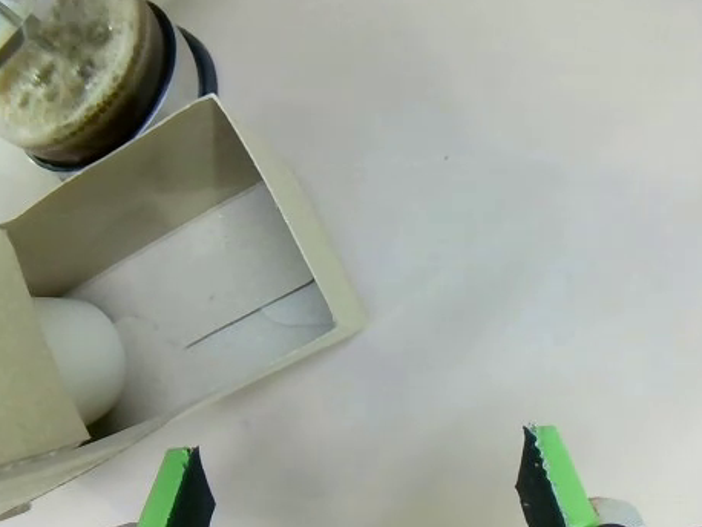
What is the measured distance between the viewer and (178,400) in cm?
24.9

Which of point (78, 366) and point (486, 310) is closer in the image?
point (78, 366)

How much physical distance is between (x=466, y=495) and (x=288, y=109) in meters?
0.197

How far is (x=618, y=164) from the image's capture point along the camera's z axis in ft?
0.769

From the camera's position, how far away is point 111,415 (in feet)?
0.827

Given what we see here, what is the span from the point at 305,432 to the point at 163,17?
0.668ft

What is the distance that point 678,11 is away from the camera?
9.44 inches

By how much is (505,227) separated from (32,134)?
0.667ft

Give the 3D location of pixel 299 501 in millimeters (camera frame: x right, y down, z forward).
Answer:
(-24, 108, 235)

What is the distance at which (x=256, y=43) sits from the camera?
26.9 cm

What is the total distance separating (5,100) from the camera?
0.566ft

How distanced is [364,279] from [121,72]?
0.136 meters

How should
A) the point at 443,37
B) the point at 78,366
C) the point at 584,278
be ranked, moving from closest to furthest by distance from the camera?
1. the point at 78,366
2. the point at 584,278
3. the point at 443,37

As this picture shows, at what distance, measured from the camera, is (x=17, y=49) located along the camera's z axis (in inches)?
6.24

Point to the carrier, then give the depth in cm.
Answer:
(172, 299), 25.6 cm

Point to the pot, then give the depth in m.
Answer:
[55,54], 0.173 m

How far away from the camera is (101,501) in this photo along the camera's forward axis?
24.9cm

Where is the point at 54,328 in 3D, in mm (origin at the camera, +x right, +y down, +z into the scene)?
(-119, 24, 201)

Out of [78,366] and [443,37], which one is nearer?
[78,366]
